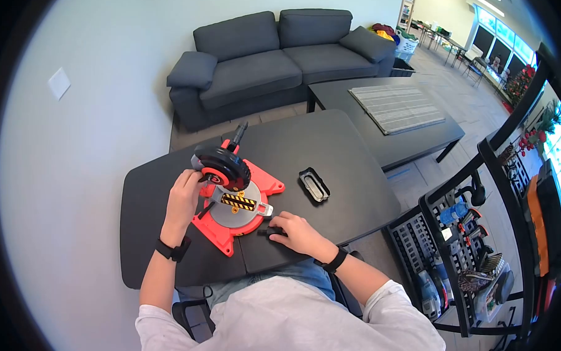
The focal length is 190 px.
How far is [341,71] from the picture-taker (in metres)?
1.394

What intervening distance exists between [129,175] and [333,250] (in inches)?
38.66

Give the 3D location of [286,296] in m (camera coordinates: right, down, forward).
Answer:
(0.012, 0.291, 0.394)

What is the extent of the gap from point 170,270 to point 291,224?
0.947ft

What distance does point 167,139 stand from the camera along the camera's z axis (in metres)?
1.219

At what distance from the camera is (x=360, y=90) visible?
1113 millimetres

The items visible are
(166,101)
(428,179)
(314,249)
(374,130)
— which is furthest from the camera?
(428,179)

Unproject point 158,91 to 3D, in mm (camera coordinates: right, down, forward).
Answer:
(-805, -544, 974)

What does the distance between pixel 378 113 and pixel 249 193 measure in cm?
93.2

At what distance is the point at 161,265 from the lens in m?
0.293

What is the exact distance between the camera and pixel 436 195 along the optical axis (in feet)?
2.123

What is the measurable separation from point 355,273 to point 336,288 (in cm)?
24.7

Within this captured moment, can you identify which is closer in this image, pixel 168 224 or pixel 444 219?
pixel 168 224

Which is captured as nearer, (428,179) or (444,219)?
(444,219)

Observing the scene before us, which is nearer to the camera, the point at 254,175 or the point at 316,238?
the point at 316,238

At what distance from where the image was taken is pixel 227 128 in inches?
56.39

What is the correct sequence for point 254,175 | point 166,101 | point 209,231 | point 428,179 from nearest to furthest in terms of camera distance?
point 209,231 → point 254,175 → point 166,101 → point 428,179

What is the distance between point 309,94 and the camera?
1185 mm

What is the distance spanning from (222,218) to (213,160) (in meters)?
0.180

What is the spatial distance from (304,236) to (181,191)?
27.5cm

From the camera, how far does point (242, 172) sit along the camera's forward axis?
0.366m

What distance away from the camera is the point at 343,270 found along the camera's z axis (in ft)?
1.184

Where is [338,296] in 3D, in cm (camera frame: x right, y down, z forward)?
(19.0, 40.7, 52.3)
